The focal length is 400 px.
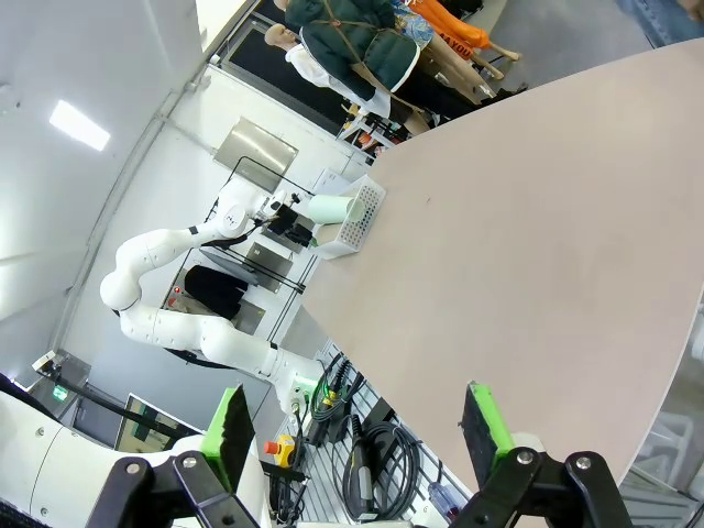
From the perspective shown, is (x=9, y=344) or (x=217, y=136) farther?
(x=217, y=136)

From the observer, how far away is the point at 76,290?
3.828m

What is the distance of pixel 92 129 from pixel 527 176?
3411 mm

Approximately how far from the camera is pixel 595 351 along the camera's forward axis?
1.040ft

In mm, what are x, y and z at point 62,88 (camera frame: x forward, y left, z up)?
(1957, 1947, 1264)

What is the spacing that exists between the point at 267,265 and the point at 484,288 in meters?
4.009

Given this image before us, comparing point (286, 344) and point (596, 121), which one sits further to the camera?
point (286, 344)

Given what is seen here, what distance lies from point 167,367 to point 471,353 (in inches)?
167.86

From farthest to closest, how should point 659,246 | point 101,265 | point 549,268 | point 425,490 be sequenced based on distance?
point 101,265 → point 425,490 → point 549,268 → point 659,246

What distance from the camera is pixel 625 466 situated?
9.26 inches

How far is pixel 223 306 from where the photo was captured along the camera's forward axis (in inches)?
163.83

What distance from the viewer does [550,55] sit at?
2.300 meters

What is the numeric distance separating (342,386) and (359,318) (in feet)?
0.983

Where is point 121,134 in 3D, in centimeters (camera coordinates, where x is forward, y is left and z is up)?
(327.4, 224.6, 138.4)

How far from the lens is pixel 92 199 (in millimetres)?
3424

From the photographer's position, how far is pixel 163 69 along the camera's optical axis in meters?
3.249

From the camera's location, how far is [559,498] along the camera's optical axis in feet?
0.279

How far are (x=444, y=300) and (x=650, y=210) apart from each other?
327 millimetres

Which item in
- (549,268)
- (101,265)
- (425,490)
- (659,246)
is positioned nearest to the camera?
(659,246)

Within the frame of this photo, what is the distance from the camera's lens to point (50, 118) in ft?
6.612

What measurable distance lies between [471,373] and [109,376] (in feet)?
14.990

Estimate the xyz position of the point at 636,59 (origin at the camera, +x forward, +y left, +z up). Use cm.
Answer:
(39.4, -39.6, 30.2)

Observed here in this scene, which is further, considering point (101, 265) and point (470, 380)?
point (101, 265)
